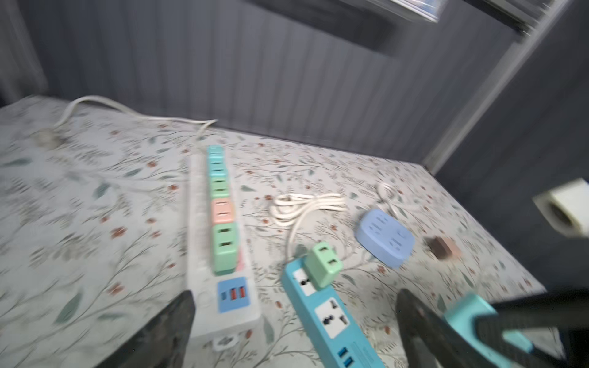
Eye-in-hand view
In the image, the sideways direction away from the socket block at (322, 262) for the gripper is left.
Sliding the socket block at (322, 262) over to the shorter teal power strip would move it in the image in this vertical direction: down.
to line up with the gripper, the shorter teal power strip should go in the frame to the left.
